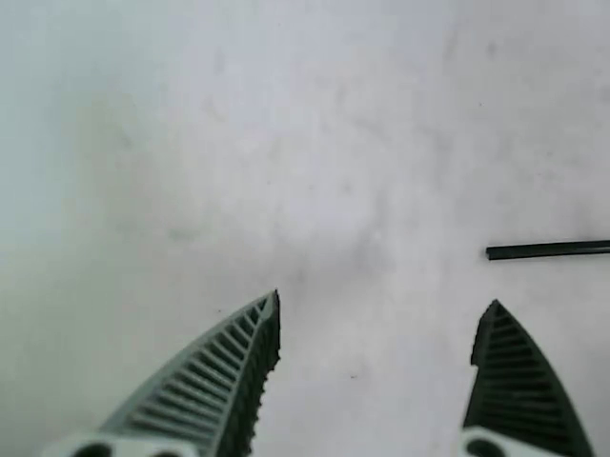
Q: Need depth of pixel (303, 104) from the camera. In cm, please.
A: Approximately 15.8 centimeters
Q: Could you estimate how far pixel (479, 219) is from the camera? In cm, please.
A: Approximately 14.9 centimeters
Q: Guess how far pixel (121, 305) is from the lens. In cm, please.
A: Approximately 15.8 centimeters
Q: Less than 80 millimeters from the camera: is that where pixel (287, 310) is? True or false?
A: False
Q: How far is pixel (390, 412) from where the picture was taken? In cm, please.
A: Approximately 14.7 centimeters
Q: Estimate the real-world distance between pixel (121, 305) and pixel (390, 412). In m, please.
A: Approximately 0.102 meters
